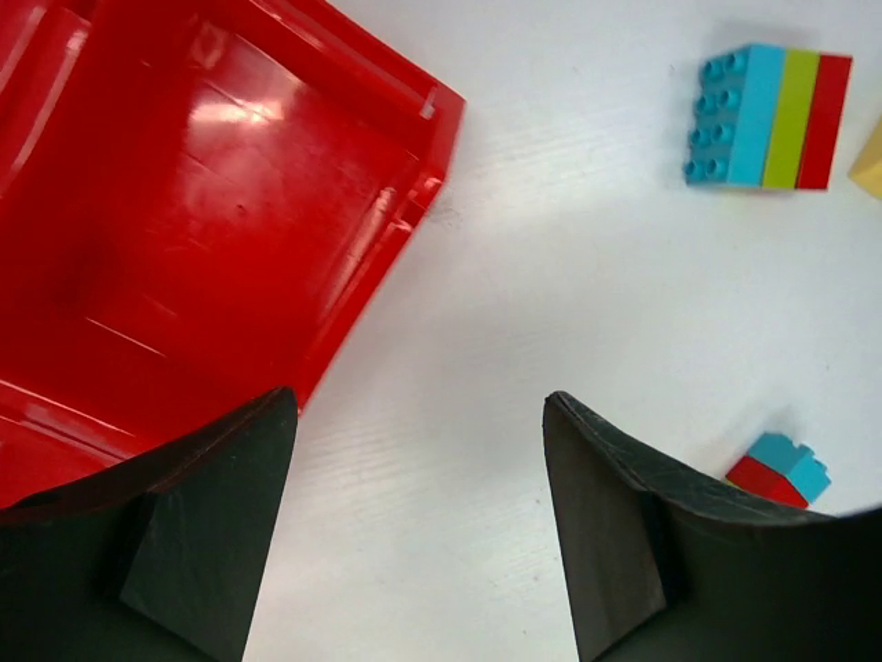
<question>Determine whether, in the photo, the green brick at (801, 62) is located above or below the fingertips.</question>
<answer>In the photo, the green brick at (801, 62) is above the fingertips.</answer>
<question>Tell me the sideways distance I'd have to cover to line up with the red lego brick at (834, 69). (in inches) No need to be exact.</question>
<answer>Something like 8in to the right.</answer>
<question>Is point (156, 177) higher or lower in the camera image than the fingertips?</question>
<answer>Point (156, 177) is higher in the camera image.</answer>
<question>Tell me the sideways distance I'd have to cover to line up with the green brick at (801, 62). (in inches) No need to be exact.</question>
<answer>Something like 7in to the right.</answer>
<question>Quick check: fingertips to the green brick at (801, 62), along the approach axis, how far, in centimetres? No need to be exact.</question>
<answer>18cm along the approach axis.</answer>
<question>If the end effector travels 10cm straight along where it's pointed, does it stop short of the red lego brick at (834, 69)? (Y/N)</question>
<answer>Y</answer>
